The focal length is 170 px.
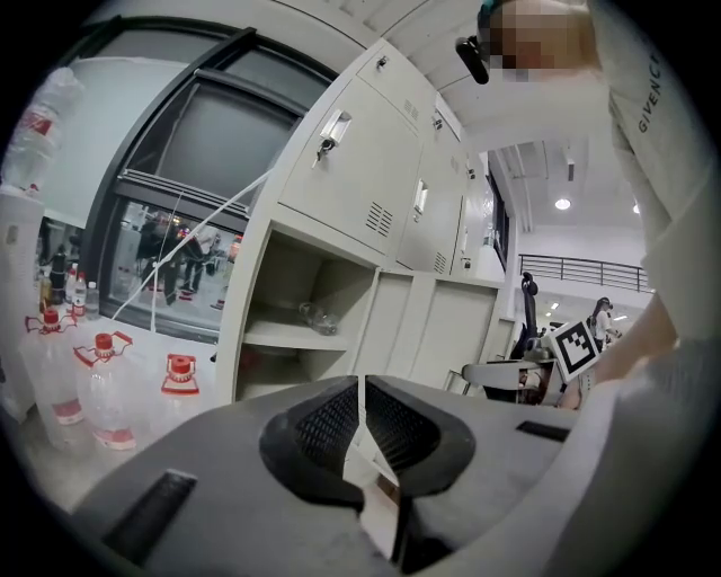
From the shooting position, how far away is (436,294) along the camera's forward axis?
0.33 m

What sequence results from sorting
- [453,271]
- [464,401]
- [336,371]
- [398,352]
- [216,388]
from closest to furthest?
[464,401] → [216,388] → [398,352] → [336,371] → [453,271]

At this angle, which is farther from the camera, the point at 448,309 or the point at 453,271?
the point at 453,271

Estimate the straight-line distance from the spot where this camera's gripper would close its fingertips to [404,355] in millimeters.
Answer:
256

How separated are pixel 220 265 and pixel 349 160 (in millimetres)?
889

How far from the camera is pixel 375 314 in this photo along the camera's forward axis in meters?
0.40

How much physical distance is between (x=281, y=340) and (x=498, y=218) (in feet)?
19.19

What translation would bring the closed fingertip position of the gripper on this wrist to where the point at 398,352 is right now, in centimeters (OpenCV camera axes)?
(7.0, 8.1, 23.8)

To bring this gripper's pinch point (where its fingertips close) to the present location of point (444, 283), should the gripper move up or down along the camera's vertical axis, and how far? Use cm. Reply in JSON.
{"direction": "up", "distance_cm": 6.6}

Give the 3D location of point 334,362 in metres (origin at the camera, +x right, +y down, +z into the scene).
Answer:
(-0.082, 0.216, 0.478)

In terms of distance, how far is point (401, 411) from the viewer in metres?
0.07

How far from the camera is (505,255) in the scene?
4.31 metres

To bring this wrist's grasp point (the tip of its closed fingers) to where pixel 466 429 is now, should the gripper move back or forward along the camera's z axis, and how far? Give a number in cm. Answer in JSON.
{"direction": "back", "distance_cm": 6.8}

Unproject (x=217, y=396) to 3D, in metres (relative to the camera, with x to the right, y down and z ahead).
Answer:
(-0.249, 0.185, 0.213)

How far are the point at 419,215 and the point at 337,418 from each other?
50.5cm

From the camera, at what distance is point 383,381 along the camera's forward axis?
0.331 feet

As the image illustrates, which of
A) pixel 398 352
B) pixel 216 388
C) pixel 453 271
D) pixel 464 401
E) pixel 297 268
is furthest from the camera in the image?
pixel 297 268

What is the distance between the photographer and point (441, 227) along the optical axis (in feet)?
1.74

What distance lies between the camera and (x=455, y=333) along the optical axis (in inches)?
11.73

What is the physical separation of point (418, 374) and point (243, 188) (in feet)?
3.82

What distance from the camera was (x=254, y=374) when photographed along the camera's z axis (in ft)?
1.57

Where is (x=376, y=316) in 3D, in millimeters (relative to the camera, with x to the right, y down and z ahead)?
(35, 62, 395)

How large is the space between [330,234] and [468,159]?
2.905ft

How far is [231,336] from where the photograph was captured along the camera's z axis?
22.7cm

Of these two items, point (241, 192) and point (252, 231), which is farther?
point (241, 192)

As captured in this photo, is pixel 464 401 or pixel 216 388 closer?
pixel 464 401

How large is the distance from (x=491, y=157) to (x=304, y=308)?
5275 mm
